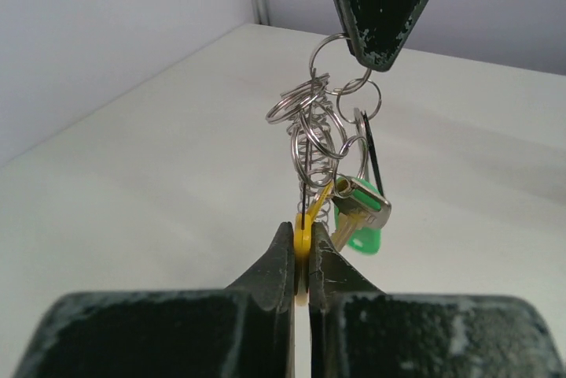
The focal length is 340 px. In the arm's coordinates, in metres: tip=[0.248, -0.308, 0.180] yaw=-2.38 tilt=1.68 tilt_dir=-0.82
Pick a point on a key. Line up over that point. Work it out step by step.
Key: pixel (362, 209)
Going straight down, the gripper lands at: (324, 366)
Error right in the image ≈ 0.024 m
Error up in the image ≈ -0.008 m (measured parallel to the ground, though from here the point appears above the landing spot)
Image right, in the arm's axes = (cos(yaw), sin(yaw)) = (cos(-2.38), sin(-2.38)) = (-0.724, -0.690)
Image up, in the arm's axes = (-sin(yaw), cos(yaw)) = (0.690, -0.724)
Move = error right × image right + error up × image up = 0.024 × (-0.724, -0.690) + (-0.008) × (0.690, -0.724) = (-0.023, -0.011) m
Goal = tip + move = (0.248, -0.308) + (-0.023, -0.011) = (0.225, -0.319) m
Length of the move = √((-0.023)² + (-0.011)²) = 0.025 m
Lined up to begin with (within 0.02 m)? 0.025 ≥ 0.02, so no
